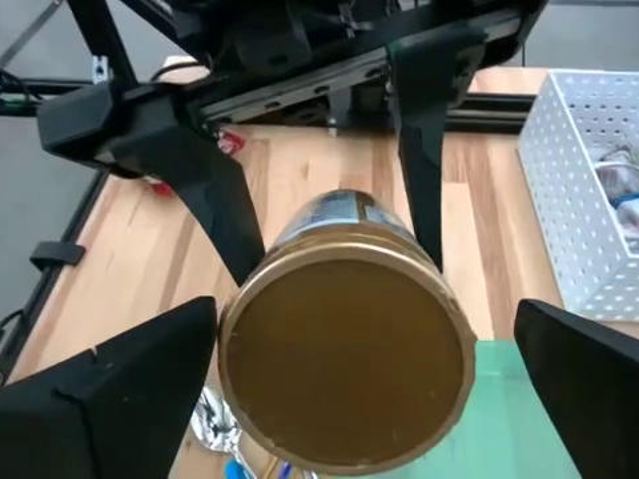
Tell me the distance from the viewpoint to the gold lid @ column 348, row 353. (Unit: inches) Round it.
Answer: 4
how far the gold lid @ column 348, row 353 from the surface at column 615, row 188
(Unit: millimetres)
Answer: 560
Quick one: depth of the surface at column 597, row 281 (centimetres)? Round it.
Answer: 41
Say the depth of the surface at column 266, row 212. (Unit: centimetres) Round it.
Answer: 57
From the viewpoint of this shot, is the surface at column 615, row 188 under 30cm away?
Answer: nope
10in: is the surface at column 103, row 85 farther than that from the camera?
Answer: nope
